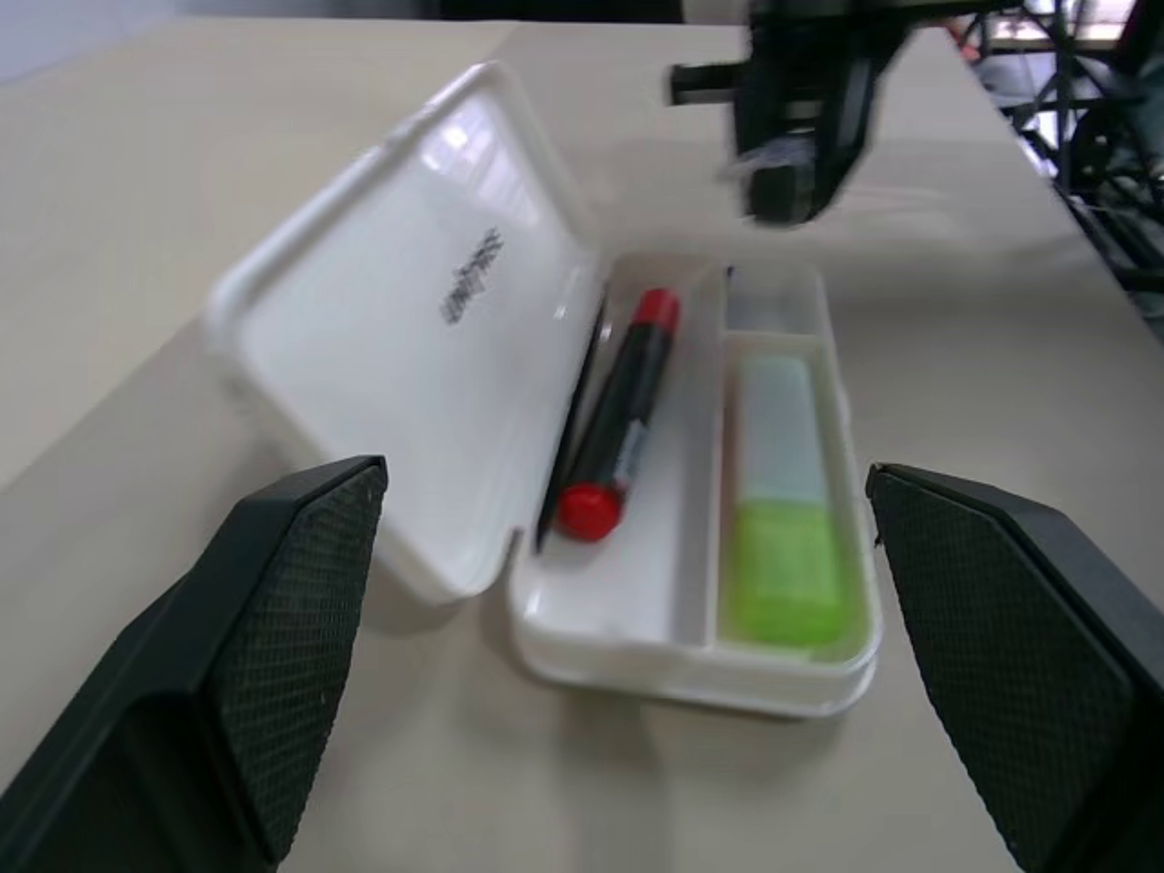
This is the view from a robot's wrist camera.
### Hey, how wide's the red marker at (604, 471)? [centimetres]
1.7 centimetres

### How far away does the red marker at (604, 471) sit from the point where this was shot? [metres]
0.201 metres

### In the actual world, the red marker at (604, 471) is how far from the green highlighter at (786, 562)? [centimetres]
5.5 centimetres

